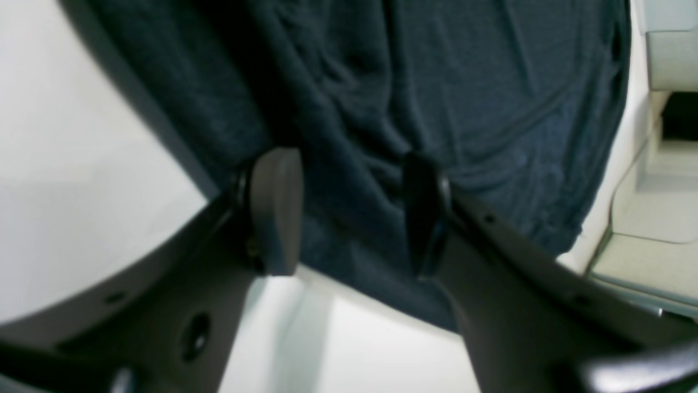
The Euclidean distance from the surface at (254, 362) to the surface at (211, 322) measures 3in.
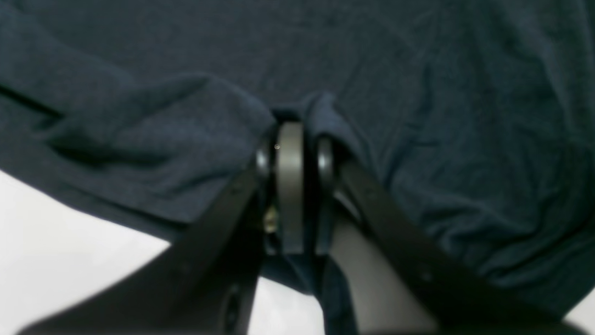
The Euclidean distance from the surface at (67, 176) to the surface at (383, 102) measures 7in.
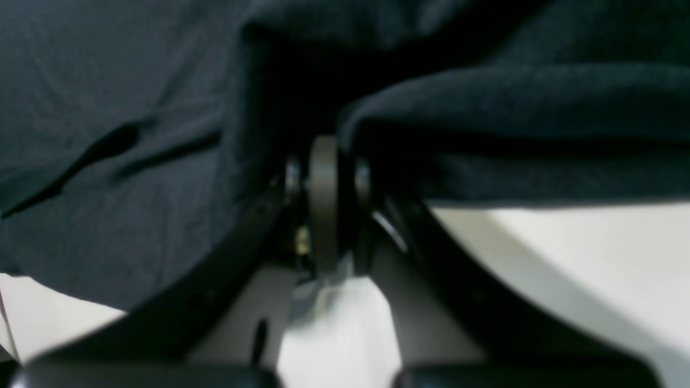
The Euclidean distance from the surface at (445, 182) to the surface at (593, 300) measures 2in.
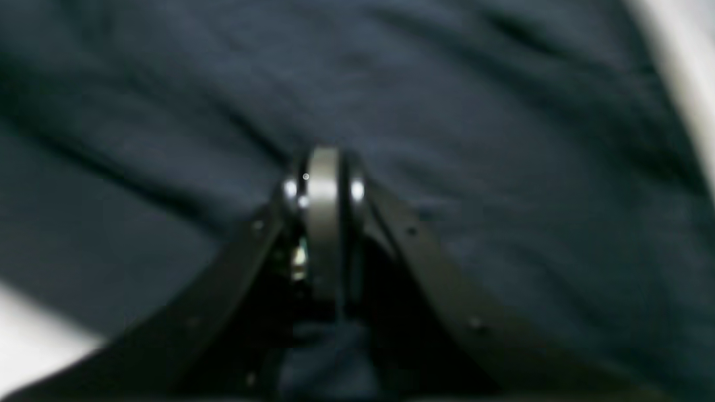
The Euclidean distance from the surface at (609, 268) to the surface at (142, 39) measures 10in.
